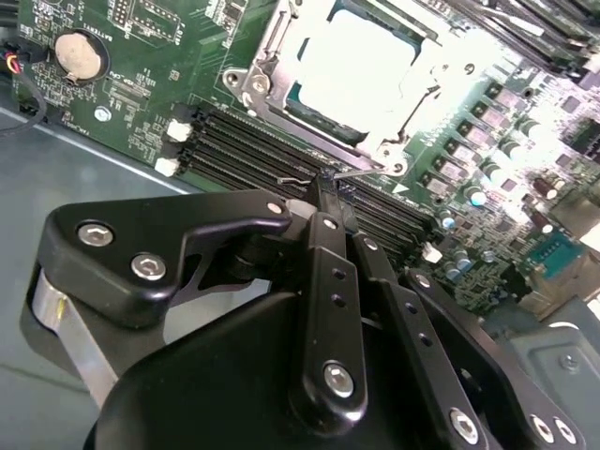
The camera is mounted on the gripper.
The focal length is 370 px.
camera range to the spot at <469, 427> (cm) = 6.4
camera range to the spot at <297, 330> (cm) = 7.5
camera range to the spot at <145, 245> (cm) = 7.5
